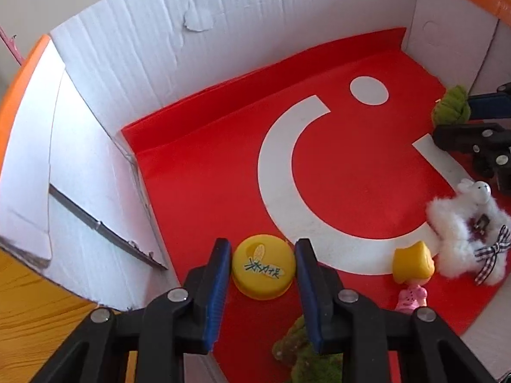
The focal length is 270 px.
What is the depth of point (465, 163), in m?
0.146
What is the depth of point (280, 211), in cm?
14.4
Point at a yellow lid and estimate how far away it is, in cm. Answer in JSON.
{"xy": [263, 267], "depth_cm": 11.2}
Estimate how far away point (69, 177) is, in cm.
7.4
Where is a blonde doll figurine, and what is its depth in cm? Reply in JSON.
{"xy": [413, 264], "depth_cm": 10.1}
